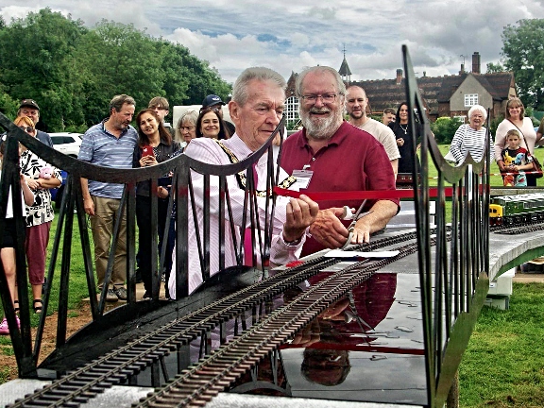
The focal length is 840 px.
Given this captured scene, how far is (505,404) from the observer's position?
7829 mm

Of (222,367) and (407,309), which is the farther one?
(407,309)

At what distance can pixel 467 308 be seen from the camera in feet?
13.1

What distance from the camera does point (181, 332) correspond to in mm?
2947

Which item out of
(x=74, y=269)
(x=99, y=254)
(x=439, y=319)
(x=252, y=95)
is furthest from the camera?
(x=74, y=269)

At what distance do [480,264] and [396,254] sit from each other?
39.9 inches

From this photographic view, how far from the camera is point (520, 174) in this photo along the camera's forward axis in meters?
15.0

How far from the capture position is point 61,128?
2897 inches

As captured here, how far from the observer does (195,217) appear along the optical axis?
3.94 m

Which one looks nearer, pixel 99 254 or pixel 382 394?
pixel 382 394

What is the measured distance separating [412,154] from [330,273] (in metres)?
2.69

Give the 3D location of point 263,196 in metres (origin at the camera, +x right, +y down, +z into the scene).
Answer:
(-0.05, -0.04, 5.19)

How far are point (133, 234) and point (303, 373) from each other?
1.06m

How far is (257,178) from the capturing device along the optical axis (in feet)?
16.9

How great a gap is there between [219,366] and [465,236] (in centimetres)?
189

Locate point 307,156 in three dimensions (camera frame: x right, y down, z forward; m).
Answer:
(0.27, -0.37, 6.45)

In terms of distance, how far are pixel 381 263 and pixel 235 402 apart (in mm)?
3519

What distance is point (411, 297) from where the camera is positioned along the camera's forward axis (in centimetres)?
421

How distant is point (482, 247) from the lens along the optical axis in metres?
5.12

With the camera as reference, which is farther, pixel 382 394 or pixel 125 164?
pixel 125 164

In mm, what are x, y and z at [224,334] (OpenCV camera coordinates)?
(-169, 463, 2978)

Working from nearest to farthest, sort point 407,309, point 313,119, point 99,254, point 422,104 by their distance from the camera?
point 422,104
point 407,309
point 313,119
point 99,254

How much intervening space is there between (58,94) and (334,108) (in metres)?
72.1
